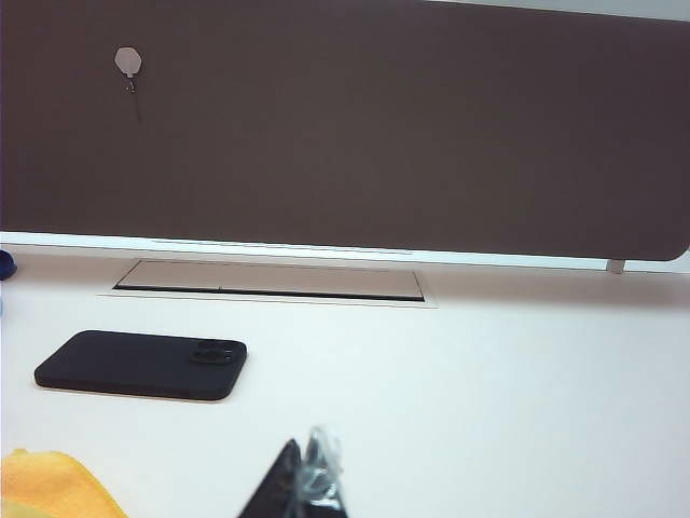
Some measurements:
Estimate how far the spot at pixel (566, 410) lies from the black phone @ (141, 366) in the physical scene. 365 mm
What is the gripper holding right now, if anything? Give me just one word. Nothing
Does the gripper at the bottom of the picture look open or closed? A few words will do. It looks closed
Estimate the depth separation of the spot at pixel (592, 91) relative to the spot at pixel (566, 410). 223 mm
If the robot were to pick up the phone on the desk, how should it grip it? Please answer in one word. Gently
